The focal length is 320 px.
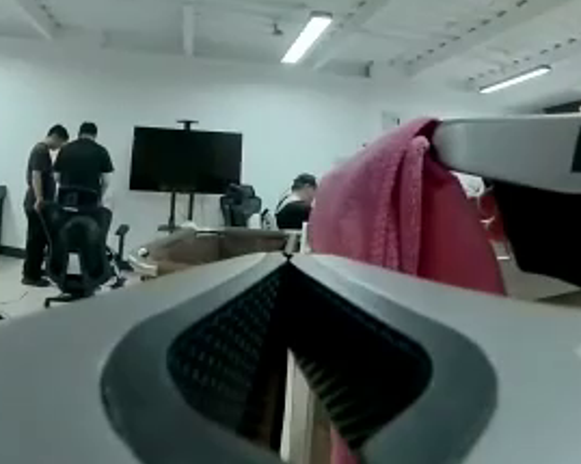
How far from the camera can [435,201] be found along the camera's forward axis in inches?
5.82

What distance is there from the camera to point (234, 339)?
98 millimetres

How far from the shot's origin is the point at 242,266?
0.108 metres

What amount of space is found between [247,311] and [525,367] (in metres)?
0.071

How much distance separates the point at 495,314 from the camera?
7.8 cm

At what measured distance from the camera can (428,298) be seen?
8.9 cm

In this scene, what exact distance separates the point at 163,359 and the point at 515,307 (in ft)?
0.267

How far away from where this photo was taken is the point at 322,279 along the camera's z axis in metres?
0.105

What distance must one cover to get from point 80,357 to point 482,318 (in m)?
0.088

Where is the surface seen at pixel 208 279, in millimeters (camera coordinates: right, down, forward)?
(-24, 15, 100)

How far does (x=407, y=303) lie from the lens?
0.286ft

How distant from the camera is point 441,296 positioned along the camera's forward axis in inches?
3.50

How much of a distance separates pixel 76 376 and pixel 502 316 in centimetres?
9.1

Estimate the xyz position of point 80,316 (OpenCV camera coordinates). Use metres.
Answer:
(-0.049, 0.023, 0.075)

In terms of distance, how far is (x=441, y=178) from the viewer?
0.146 m

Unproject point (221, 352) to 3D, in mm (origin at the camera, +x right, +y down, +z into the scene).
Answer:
(-18, 34, 93)

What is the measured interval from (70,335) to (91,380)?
1.6 cm
